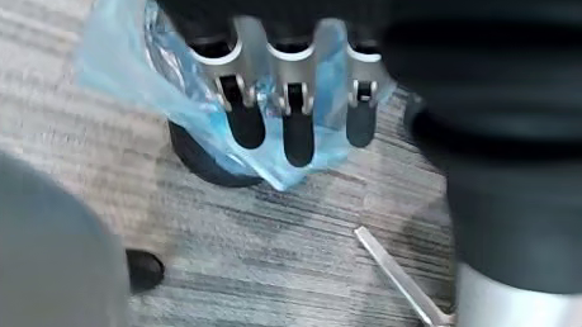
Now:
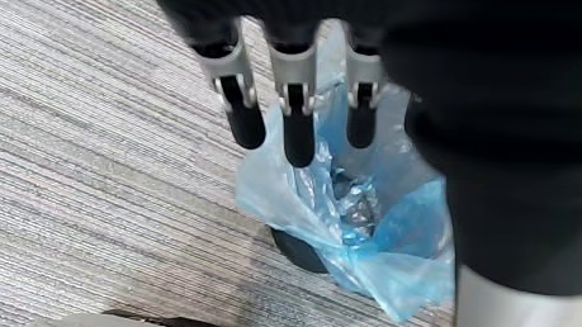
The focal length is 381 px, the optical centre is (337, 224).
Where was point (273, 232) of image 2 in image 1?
[177, 151]
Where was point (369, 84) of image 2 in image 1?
on the gripper
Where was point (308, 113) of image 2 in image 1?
on the gripper
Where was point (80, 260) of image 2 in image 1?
out of view
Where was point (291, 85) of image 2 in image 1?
on the gripper
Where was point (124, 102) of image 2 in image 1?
out of view
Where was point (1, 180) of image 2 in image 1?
out of view
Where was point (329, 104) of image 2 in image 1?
out of view
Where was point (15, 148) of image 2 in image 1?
out of view
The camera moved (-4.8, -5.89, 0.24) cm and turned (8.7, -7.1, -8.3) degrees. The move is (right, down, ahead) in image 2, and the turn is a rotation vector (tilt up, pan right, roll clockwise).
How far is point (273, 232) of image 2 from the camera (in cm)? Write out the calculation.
In image 1: (177, 151)
Lens distortion: small
Corrected for the turn = (177, 151) rotated by (-8.7, 7.1, 8.3) degrees = (240, 194)
Parallax in y = 194 - 232 = -38 px
Pixels from centre = 194 - 224 = -30 px
Depth = (focal length × move down - pixels from centre × move ahead) / parallax = (381 × (-5.89) - (-30) × 0.24) / (-38) = (-2244.09 - (-7.2)) / (-38) = -2236.89 / (-38) = 58.9 cm
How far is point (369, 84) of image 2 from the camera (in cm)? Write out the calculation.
In image 1: it moves with the camera, so can't triangulate
Estimated depth ≈ 14.2 cm
